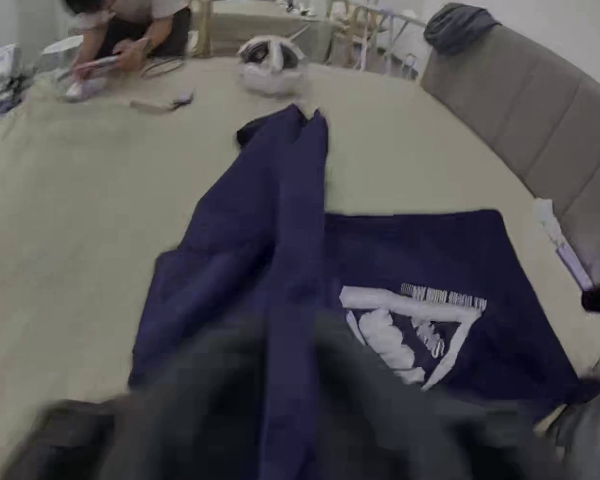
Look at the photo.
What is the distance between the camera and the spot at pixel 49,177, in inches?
13.2 inches
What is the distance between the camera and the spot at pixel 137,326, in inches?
10.1 inches
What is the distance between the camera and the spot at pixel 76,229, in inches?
11.7 inches
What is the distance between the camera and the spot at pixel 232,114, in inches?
21.2 inches
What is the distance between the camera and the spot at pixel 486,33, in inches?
23.0 inches
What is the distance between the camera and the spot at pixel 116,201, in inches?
13.5 inches
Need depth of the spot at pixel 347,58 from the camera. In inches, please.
80.6 inches
